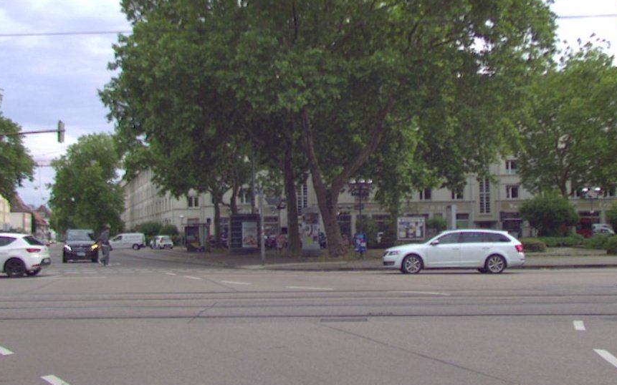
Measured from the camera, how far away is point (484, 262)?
23067mm

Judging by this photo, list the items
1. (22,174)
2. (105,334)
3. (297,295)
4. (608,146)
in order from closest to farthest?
(105,334), (297,295), (608,146), (22,174)

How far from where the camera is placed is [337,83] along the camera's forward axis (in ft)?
98.6

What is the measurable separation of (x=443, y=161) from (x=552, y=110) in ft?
32.8

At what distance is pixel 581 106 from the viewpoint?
5681 cm

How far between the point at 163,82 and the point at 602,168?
42841 millimetres

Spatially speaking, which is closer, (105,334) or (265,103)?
(105,334)

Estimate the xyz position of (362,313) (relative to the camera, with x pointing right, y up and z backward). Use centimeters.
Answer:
(87, -189, -1148)

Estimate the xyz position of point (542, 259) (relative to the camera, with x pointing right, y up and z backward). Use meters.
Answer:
(7.55, -2.11, -23.14)

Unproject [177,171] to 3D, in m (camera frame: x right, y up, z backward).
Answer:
(-12.49, 1.91, -68.04)

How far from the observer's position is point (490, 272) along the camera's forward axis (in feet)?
76.0

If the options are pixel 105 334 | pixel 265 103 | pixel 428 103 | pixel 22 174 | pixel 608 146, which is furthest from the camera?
pixel 22 174

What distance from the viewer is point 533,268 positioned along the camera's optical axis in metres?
23.1

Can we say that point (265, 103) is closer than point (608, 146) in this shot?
Yes

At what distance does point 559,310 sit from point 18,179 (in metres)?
64.3

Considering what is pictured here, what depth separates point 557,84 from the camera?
66.1 metres

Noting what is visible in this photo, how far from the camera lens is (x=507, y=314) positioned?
11.2m

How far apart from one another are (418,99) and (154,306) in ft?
87.0

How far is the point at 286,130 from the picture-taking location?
45165mm

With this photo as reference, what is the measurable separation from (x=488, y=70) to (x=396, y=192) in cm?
1523

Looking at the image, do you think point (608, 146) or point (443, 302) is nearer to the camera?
point (443, 302)

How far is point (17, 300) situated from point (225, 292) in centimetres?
456

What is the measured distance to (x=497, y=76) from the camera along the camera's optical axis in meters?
30.7
